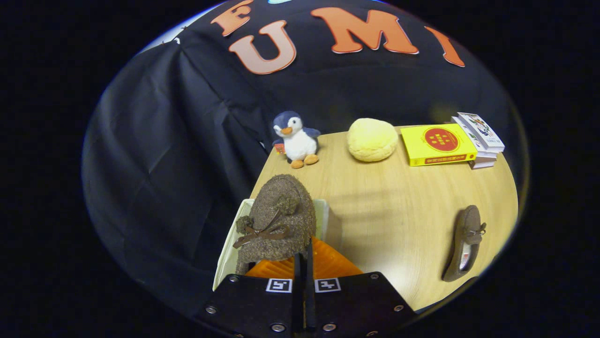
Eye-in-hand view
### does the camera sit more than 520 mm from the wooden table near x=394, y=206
no

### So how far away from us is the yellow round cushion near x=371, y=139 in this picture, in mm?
About 411 mm.

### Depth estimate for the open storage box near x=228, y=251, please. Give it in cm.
Maybe 24.2 cm.

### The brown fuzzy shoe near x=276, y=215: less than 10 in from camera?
yes

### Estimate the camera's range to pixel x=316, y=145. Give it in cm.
The camera is 56.9 cm from pixel x=316, y=145.

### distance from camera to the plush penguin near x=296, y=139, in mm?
Maybe 537 mm.

